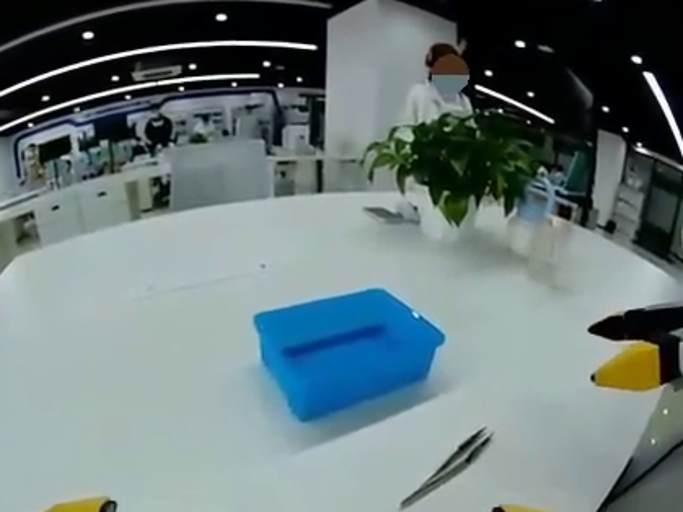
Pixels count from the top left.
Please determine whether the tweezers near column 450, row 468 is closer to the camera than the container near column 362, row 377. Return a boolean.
true

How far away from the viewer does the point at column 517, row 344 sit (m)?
0.428 meters

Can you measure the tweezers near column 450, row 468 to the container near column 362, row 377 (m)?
0.116 meters

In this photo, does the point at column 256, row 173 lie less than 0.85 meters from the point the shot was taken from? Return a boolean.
false

